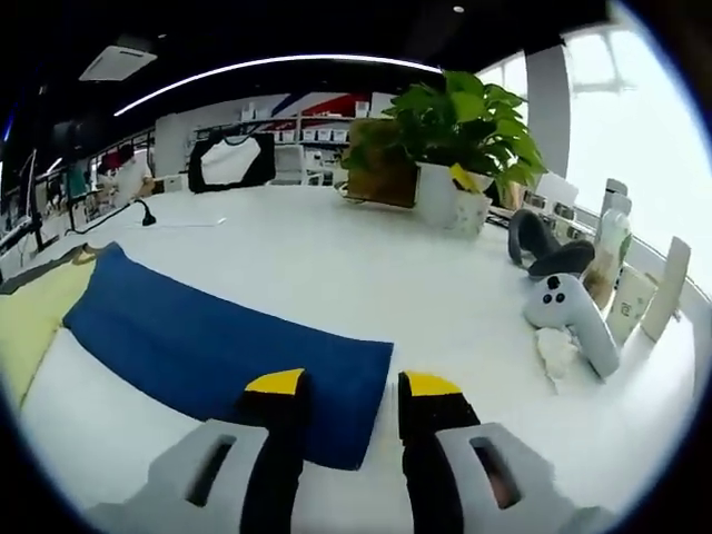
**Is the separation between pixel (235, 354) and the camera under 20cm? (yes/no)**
Yes.

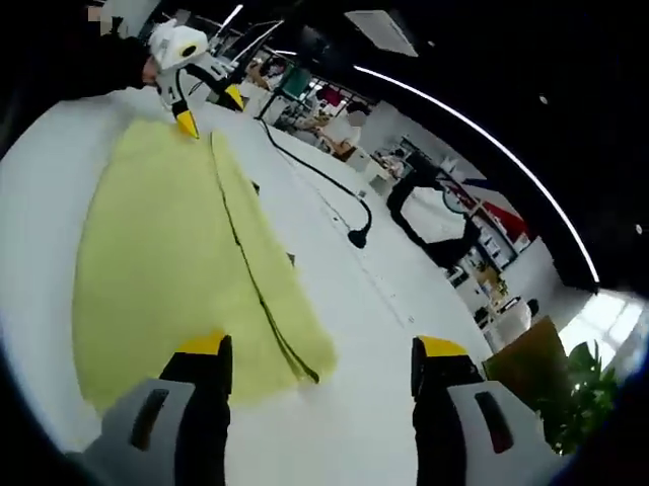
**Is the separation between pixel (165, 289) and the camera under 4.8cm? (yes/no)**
No.

